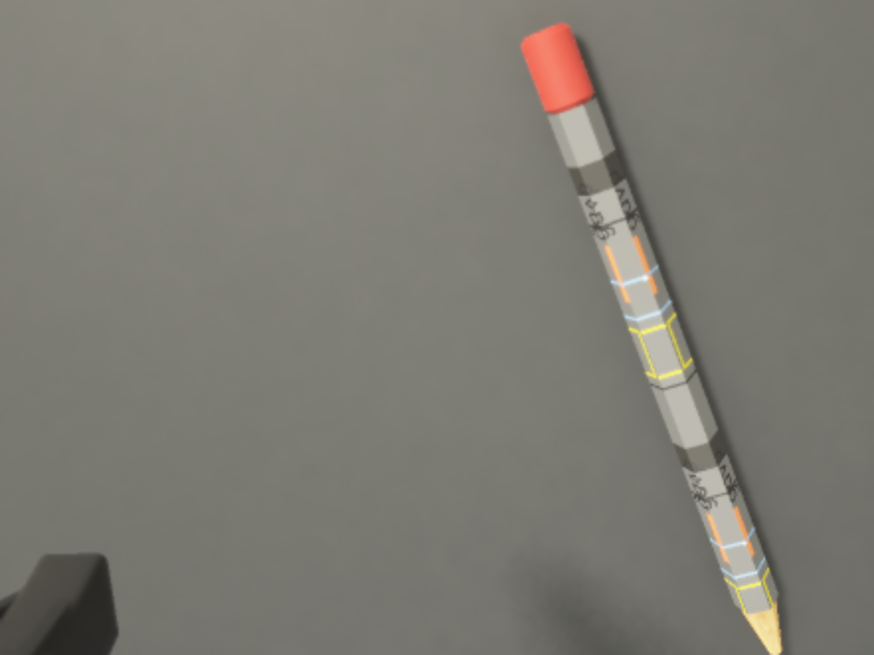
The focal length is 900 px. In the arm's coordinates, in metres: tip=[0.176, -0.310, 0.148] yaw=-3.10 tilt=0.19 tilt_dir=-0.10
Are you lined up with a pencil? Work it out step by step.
Pencil: pixel (653, 323)
Going straight down, the gripper lands at: (597, 335)
Gap right in the image ~ 0.009 m
Gap up in the image ~ 0.006 m
Image right, in the arm's axes = (cos(yaw), sin(yaw)) = (cos(-3.10), sin(-3.10)) = (-0.999, -0.042)
Image up, in the arm's axes = (-sin(yaw), cos(yaw)) = (0.042, -0.999)
Move = gap right * image right + gap up * image up = 0.009 * (-0.999, -0.042) + 0.006 * (0.042, -0.999) = (-0.009, -0.006) m
New position = tip + move = (0.176, -0.310) + (-0.009, -0.006) = (0.167, -0.316) m
Distance to move = sqrt((-0.009)**2 + (-0.006)**2) = 0.011 m
Lined up (within 0.02 m)? 0.011 < 0.02, so yes
